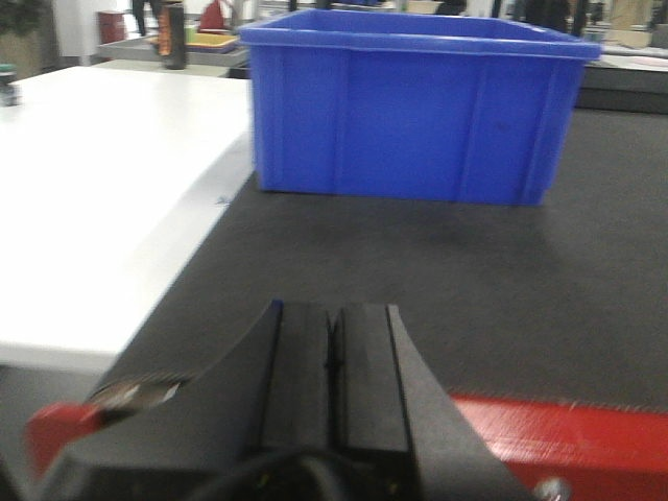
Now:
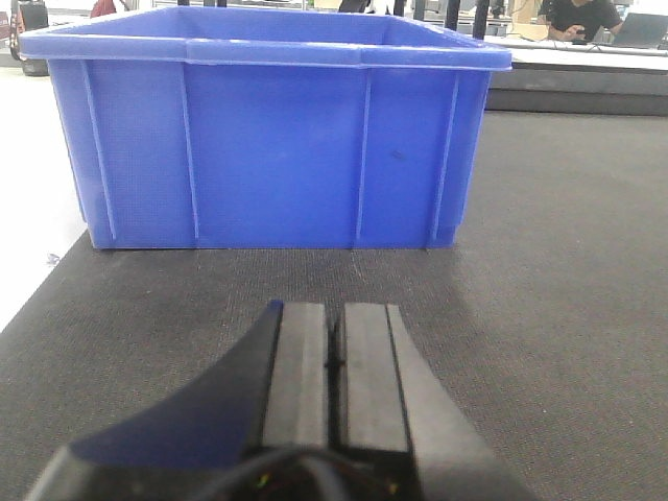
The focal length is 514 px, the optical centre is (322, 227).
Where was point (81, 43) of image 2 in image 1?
[278, 35]
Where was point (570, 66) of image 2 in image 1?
[663, 68]
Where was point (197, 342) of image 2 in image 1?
[348, 248]
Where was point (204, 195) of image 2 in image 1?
[346, 152]
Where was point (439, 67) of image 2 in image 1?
[541, 57]
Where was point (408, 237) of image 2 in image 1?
[504, 196]
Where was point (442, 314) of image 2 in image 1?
[530, 248]
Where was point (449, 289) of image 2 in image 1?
[536, 234]
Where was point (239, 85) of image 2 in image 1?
[384, 68]
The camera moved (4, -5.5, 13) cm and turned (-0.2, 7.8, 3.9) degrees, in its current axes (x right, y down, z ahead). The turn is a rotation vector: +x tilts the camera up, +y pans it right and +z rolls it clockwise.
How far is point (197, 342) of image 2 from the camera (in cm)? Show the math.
In image 1: (348, 248)
Lens distortion: small
Without the rotation = (348, 248) rotated by (0.2, -7.8, -3.9) degrees = (279, 247)
Disparity in y = 247 − 342 = -95 px
Pixels from centre = 247 − 227 = 20 px
Depth = (focal length × move down − pixels from centre × move ahead) / disparity = (514 × (-5.5) − 20 × 13) / (-95) = (-2827 − 260) / (-95) = -3087 / (-95) = 32.5 cm
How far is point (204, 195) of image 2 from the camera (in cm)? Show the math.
In image 1: (346, 152)
Lens distortion: small
Without the rotation = (346, 152) rotated by (0.2, -7.8, -3.9) degrees = (271, 151)
Disparity in x = 271 − 204 = 67 px
Pixels from centre = 271 − 322 = -51 px
Depth = (focal length × move right − pixels from centre × move ahead) / disparity = (514 × 4 − (-51) × 13) / 67 = (2056 − (-663)) / 67 = 2719 / 67 = 40.6 cm
